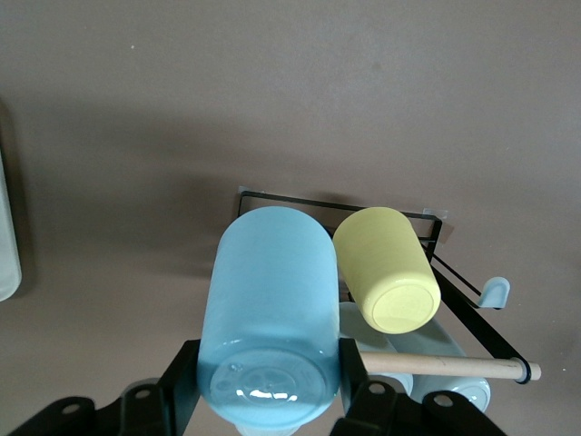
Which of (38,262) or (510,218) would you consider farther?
(510,218)

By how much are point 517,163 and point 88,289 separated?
1.655 ft

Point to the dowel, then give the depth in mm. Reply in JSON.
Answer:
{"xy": [445, 364], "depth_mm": 248}

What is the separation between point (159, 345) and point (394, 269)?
318mm

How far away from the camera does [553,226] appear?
1.436 feet

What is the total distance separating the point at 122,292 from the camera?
39.2 cm

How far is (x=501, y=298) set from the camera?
25.1 cm

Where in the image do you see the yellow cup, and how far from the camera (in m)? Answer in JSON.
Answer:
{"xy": [388, 269], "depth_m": 0.239}

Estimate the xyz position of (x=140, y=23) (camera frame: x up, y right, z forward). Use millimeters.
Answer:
(174, -134, 304)

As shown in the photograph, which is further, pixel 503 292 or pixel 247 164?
pixel 247 164

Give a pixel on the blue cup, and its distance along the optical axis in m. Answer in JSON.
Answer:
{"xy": [270, 318], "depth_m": 0.128}

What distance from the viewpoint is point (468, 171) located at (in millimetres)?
396

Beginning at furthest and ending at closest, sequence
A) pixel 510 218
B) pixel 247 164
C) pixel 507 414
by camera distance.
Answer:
pixel 507 414, pixel 510 218, pixel 247 164

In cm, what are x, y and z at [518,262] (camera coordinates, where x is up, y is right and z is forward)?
(-5.3, 29.1, 45.1)

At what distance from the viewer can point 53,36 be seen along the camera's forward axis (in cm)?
30.0

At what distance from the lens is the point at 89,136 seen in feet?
1.09

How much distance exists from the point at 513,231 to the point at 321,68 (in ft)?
1.01

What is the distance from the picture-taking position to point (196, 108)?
335 millimetres

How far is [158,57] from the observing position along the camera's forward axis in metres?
0.32

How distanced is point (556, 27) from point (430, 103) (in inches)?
5.61
